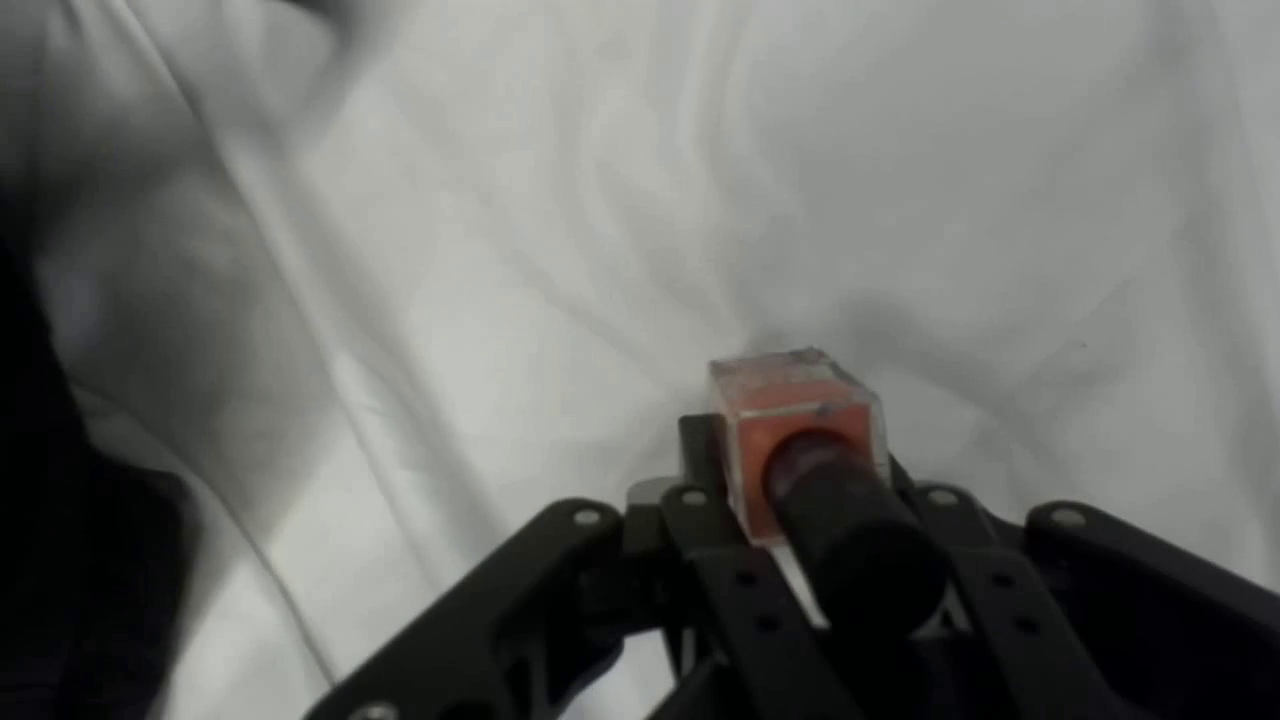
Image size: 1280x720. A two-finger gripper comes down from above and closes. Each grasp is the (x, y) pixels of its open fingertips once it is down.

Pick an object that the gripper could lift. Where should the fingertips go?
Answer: [[319, 414], [430, 356]]

